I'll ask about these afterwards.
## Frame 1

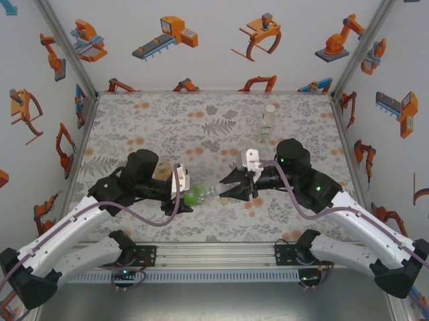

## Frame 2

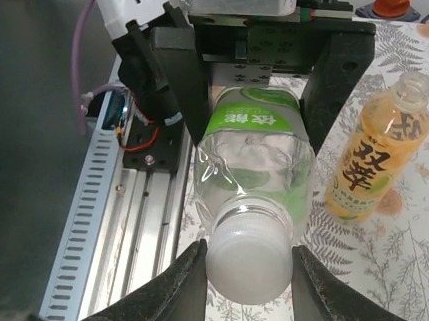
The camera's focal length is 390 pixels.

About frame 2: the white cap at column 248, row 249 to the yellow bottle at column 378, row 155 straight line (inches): 10.0
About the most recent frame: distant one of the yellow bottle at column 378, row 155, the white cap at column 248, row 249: yellow bottle
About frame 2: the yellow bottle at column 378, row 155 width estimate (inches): 2.3
